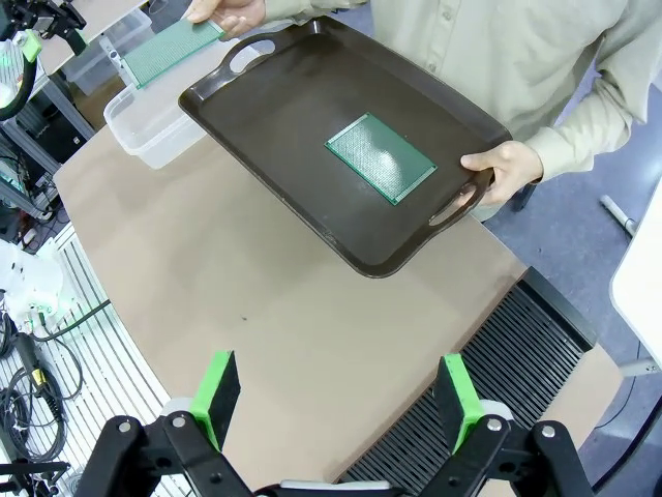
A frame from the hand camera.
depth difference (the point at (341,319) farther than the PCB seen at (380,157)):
13.7 cm
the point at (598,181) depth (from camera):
161.0 cm
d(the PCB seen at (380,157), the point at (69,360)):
82.6 cm
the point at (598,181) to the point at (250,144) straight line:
195.1 cm
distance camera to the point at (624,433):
117.1 cm
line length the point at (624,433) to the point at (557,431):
184.2 cm
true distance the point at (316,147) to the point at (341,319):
27.3 cm
